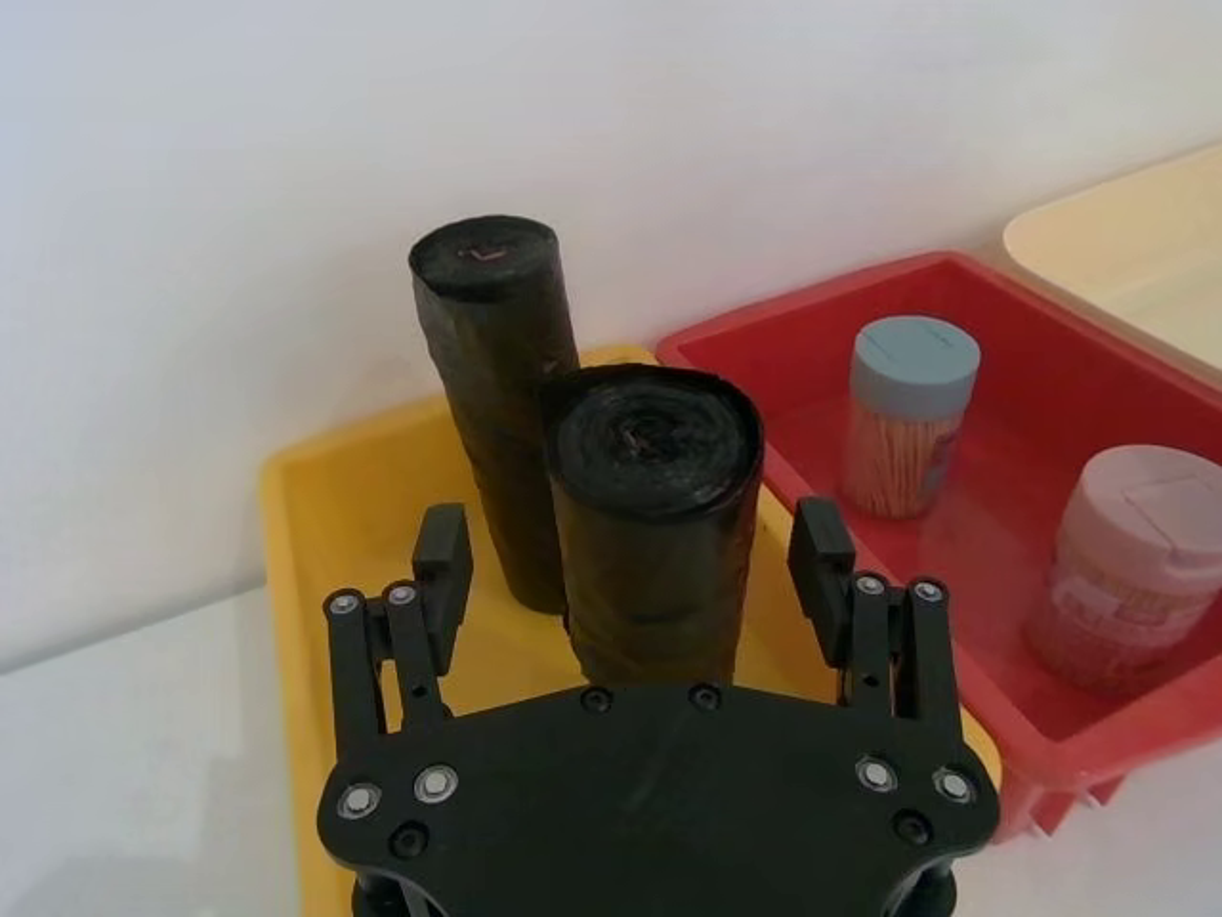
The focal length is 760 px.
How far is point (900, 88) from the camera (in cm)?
34.4
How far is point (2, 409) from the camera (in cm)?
26.5
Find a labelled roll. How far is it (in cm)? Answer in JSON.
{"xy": [485, 272], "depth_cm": 21.9}
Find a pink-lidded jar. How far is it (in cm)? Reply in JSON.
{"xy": [1135, 581], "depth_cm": 23.1}
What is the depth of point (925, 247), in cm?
40.6
